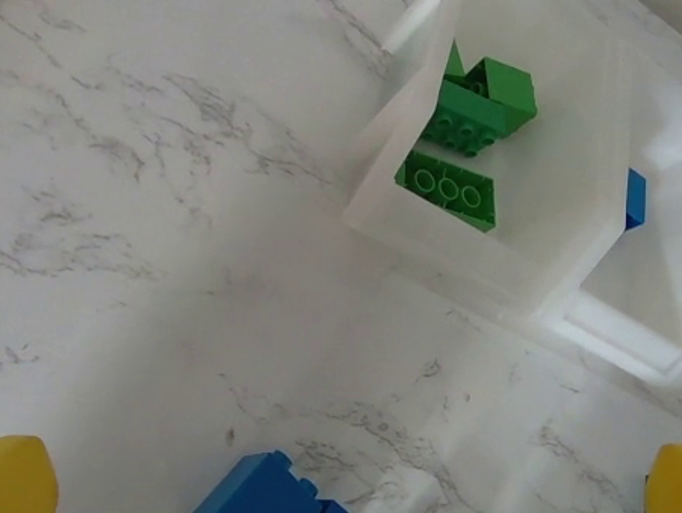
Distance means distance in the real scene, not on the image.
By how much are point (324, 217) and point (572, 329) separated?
153mm

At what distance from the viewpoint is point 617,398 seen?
0.377m

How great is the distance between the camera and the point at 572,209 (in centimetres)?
31.6

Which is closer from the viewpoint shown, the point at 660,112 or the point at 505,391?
the point at 505,391

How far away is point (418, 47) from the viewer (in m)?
0.329

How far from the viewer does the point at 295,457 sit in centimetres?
26.5

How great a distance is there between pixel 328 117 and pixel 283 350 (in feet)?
0.457

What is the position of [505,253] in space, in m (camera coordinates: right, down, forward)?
(0.086, -0.001, 0.307)

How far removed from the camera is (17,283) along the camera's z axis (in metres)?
0.236

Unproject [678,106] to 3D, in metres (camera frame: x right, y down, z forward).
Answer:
(0.222, -0.098, 0.390)

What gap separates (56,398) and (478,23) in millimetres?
306

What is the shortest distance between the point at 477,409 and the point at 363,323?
82 mm

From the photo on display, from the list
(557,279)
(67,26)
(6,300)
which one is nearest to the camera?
(6,300)

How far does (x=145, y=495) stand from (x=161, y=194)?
13.3cm

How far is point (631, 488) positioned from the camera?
358 millimetres

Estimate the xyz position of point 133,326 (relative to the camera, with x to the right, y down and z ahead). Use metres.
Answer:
(-0.088, 0.030, 0.252)

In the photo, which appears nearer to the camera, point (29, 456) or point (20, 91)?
point (29, 456)

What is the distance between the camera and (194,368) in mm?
258

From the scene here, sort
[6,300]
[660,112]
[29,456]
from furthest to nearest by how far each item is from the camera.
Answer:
[660,112] → [6,300] → [29,456]

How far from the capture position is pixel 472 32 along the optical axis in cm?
36.6

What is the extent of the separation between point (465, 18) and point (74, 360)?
0.286 metres

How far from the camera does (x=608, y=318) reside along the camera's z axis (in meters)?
0.331
